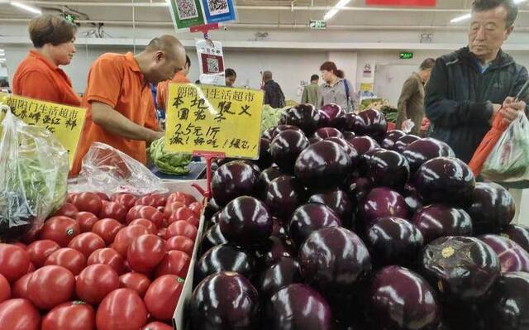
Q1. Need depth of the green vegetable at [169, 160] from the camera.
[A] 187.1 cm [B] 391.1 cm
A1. A

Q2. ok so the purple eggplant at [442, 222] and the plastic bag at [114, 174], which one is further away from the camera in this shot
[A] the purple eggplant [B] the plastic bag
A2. B

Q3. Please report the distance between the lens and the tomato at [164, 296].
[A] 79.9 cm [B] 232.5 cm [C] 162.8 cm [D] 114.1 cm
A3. A

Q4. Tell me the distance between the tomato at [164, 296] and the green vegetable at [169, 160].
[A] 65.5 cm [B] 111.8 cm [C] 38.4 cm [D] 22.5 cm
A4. B

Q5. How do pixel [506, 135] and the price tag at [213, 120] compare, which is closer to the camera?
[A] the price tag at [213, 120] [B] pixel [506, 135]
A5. A

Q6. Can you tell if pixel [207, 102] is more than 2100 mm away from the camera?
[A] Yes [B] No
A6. B

